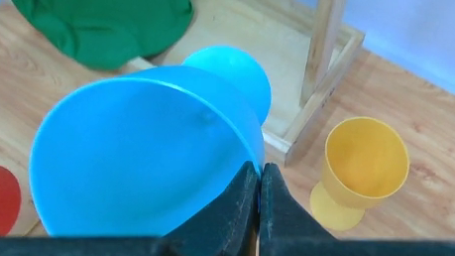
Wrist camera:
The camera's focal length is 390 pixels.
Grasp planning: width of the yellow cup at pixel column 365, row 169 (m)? Close to 0.077 m.
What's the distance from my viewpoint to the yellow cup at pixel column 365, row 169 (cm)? It's 44.4 cm away.
